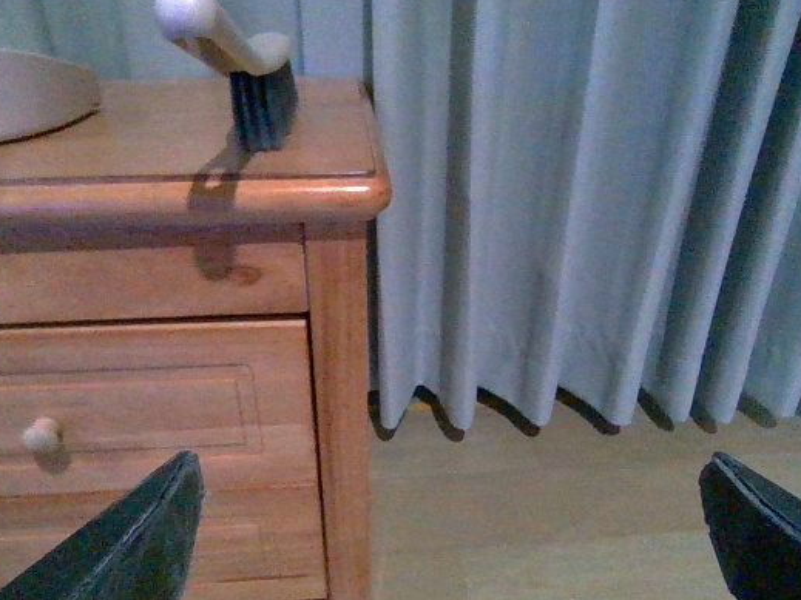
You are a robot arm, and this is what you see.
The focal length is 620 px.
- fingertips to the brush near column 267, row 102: 0.41 metres.
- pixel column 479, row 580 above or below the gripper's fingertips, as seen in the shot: Below.
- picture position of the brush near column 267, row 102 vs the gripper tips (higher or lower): Higher.
